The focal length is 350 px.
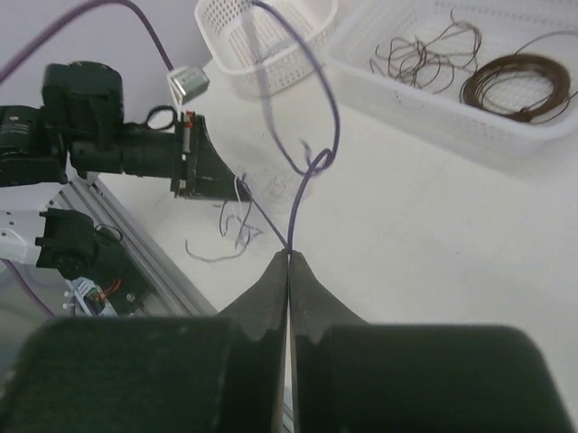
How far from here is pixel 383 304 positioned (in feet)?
1.423

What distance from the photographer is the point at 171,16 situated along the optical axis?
0.767 m

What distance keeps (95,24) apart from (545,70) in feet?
2.558

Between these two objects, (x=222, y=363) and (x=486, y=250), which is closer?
(x=222, y=363)

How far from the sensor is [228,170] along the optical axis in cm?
45.1

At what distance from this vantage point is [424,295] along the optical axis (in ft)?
1.382

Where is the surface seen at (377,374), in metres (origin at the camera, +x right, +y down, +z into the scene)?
(0.008, 0.014, 0.031)

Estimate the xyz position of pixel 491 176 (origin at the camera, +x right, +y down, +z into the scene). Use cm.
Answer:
(26.4, -5.9, 45.8)

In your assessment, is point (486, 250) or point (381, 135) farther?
point (381, 135)

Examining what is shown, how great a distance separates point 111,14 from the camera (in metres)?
0.690

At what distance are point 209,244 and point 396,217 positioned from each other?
0.292 metres

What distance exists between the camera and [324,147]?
1.890 feet

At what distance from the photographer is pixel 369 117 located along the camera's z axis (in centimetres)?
57.2

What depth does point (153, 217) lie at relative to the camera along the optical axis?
644mm

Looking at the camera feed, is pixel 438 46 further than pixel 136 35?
No

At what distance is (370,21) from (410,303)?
0.439 meters

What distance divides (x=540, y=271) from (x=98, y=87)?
19.72 inches

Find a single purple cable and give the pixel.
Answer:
(294, 203)
